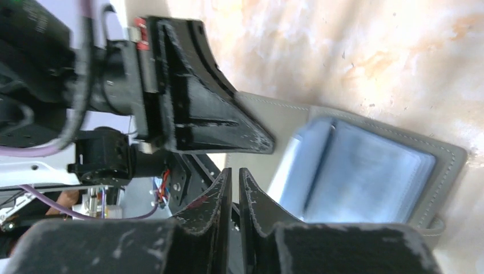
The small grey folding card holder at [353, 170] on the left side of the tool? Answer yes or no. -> No
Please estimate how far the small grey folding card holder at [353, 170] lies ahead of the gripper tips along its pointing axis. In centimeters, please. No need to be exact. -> 1
